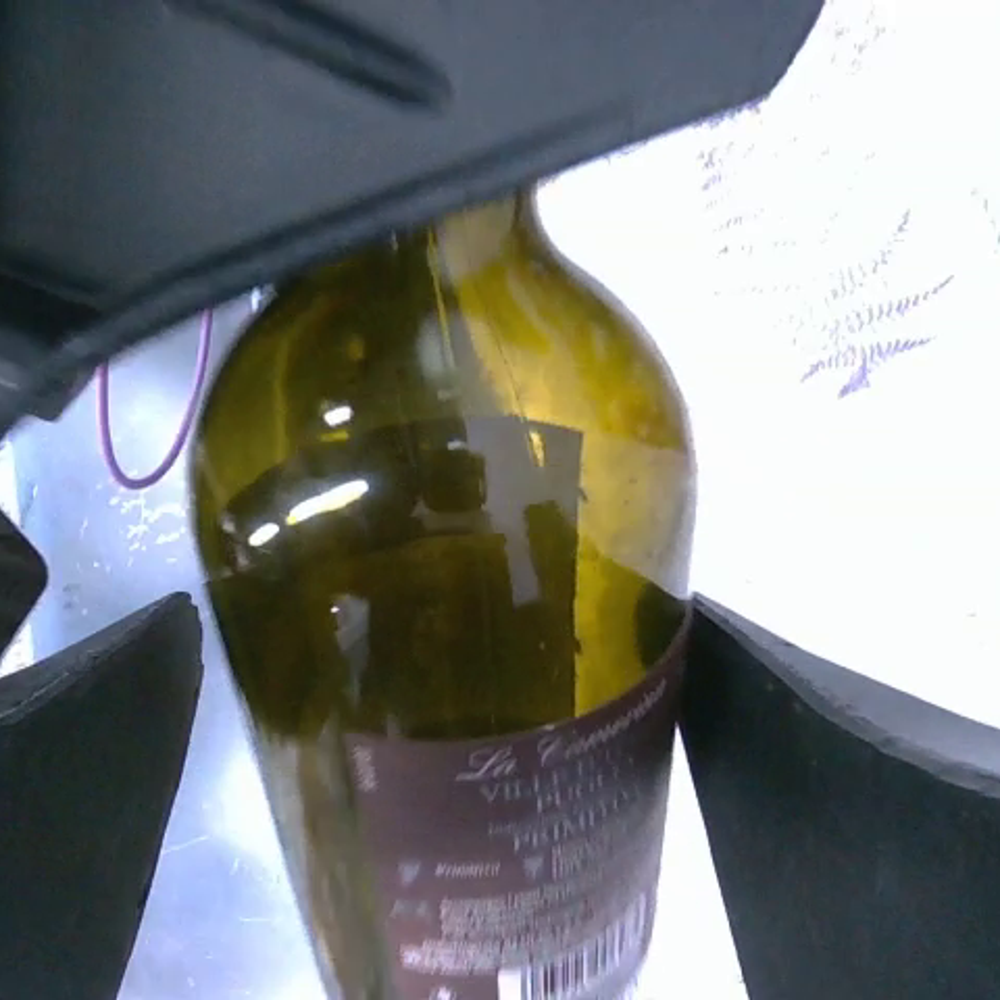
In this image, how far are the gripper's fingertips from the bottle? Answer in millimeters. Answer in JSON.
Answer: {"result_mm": 63}
